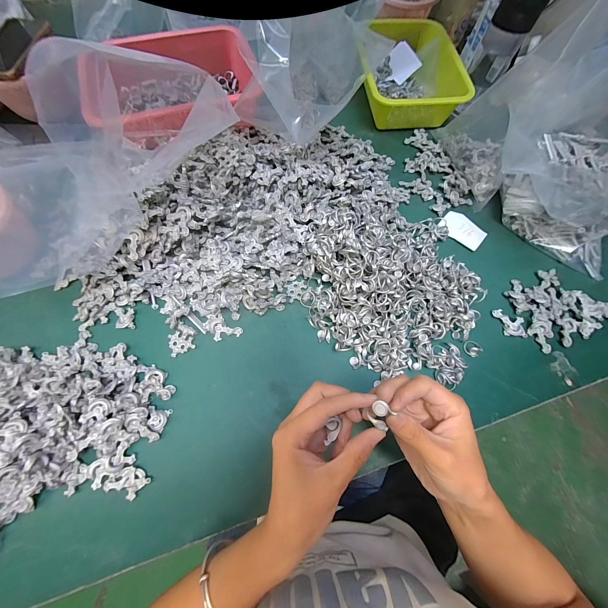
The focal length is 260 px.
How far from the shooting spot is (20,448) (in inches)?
10.87

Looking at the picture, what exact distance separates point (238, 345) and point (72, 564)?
0.925 ft

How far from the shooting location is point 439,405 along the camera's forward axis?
212 mm

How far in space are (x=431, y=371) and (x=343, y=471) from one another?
22.8 centimetres

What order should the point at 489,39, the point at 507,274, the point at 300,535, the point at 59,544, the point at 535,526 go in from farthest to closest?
the point at 535,526 > the point at 489,39 > the point at 507,274 > the point at 59,544 > the point at 300,535

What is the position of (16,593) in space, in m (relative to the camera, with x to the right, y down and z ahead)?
(-0.298, 0.301, 0.267)

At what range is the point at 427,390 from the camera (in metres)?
0.205

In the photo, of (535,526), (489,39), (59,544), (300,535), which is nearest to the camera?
(300,535)

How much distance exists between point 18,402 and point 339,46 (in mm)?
792

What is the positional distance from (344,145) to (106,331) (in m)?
0.494

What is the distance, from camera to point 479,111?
22.59 inches

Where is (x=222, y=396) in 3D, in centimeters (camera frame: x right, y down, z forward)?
(-10.8, 12.2, 34.0)

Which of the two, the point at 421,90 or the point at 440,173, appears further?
the point at 421,90

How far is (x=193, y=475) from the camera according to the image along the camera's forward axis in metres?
0.304

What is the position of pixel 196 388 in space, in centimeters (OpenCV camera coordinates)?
(-14.2, 11.3, 34.1)

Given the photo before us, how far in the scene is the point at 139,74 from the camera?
1.707 feet

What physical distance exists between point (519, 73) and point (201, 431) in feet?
3.176

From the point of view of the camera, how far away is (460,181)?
18.34 inches

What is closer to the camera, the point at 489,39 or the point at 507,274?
the point at 507,274

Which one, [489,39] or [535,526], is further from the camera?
[535,526]

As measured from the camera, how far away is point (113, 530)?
0.282 metres

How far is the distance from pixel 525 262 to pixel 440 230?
0.496ft

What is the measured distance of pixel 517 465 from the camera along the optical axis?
3.188 ft
